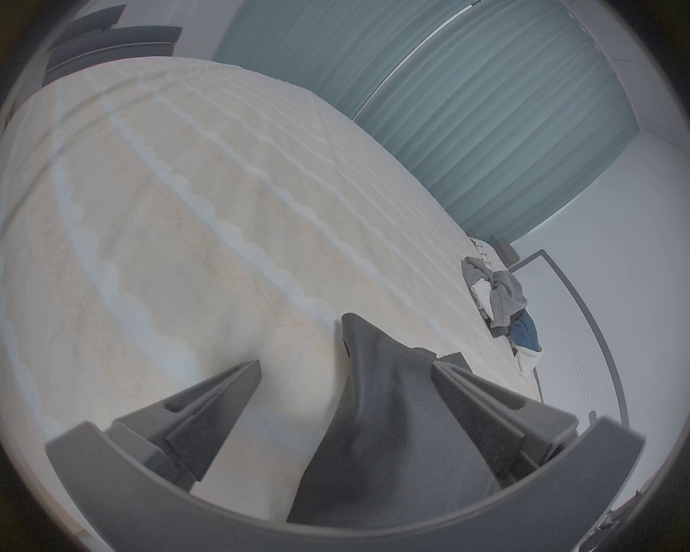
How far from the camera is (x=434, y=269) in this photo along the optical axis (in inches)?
12.28

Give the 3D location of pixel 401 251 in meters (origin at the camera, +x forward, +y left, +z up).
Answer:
(0.257, -0.082, 0.036)

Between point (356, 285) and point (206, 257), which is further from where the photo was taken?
point (356, 285)

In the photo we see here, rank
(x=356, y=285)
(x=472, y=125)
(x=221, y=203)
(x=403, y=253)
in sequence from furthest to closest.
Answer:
(x=472, y=125) → (x=403, y=253) → (x=356, y=285) → (x=221, y=203)

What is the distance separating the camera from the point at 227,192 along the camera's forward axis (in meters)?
0.13

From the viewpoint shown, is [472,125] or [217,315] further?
[472,125]

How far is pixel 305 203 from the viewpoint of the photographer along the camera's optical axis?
0.18 metres

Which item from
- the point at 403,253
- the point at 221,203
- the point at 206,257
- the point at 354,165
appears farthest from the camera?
the point at 354,165

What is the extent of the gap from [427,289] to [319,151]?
0.923 feet

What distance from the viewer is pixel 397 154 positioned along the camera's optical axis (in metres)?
1.21

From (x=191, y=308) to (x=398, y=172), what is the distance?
821 mm

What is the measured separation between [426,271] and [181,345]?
298mm

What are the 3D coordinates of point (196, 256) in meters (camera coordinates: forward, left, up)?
(0.091, 0.085, 0.011)

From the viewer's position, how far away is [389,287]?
0.19 metres

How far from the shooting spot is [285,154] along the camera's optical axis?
8.17 inches

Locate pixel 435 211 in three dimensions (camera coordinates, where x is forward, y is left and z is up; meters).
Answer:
(0.714, -0.387, 0.273)

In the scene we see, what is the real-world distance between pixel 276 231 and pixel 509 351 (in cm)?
71.7

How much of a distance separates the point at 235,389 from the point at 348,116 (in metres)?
1.61

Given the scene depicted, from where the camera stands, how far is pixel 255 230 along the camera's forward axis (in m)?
0.13

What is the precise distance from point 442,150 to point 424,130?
0.20 meters

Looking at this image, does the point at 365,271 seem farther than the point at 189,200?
Yes

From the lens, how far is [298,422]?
79mm

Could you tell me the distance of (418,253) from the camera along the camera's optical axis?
296 millimetres
